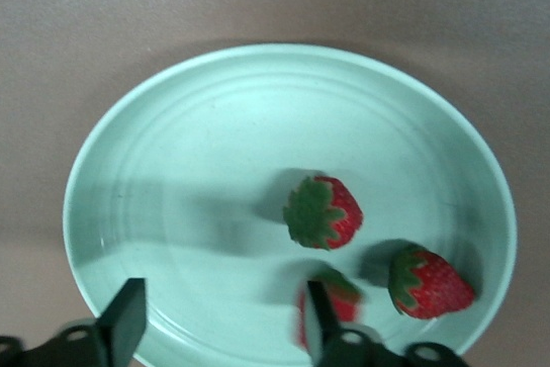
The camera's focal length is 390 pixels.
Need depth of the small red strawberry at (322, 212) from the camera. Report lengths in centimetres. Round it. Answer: 16 centimetres
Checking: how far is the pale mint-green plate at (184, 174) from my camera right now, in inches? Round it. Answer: 7 inches
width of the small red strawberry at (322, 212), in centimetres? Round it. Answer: 3 centimetres
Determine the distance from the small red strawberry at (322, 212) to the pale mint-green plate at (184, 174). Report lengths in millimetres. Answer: 66 millimetres
